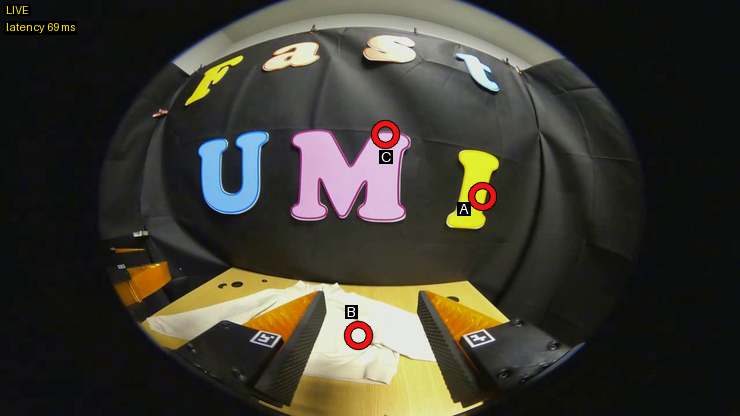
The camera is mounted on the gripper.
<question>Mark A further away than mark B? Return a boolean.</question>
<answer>True</answer>
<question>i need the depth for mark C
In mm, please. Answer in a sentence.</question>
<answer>Mark C sits 539mm from the camera.</answer>
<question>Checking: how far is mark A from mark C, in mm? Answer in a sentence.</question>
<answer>The estimated distance from mark C to mark A is 427mm.</answer>
